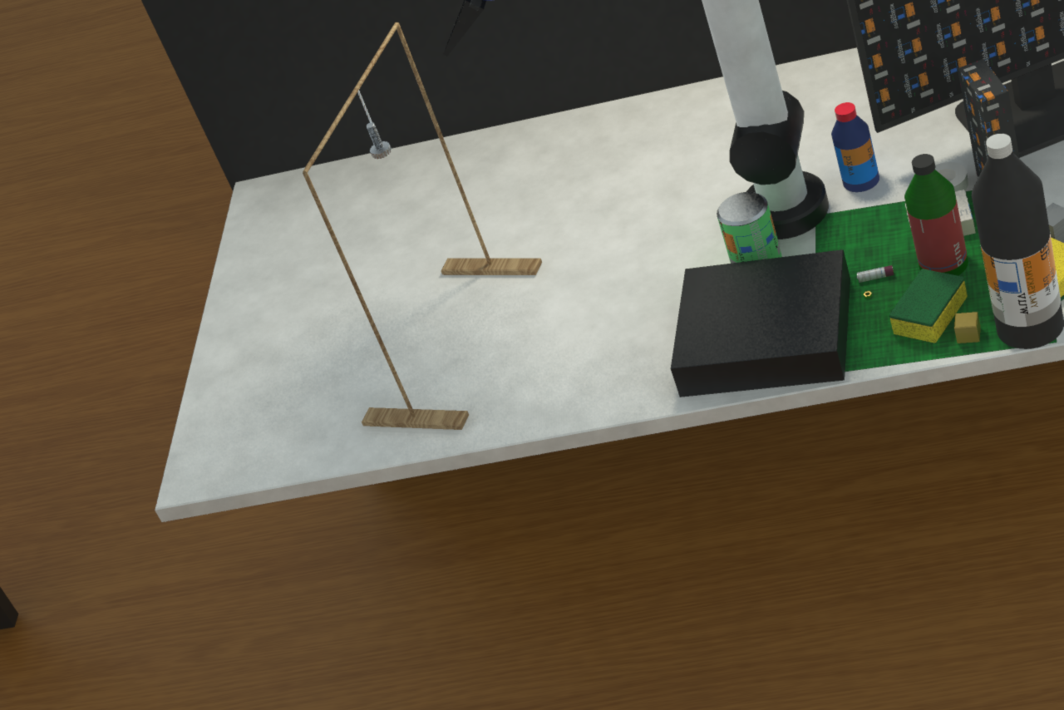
Relative to the camera, the point at (782, 520) sits at a depth of 11.8 feet.
The photo places the bottle near (935, 219) at a depth of 9.1 feet.
The bolt near (379, 145) has a depth from the camera of 9.2 feet.
Comparing the point at (697, 311) and the point at (804, 517), the smaller distance from the camera belongs to the point at (697, 311).
From the bottle near (935, 219) to the box near (762, 324) it is 0.9 feet.
From the lens, the box near (762, 324) is about 9.1 feet away.
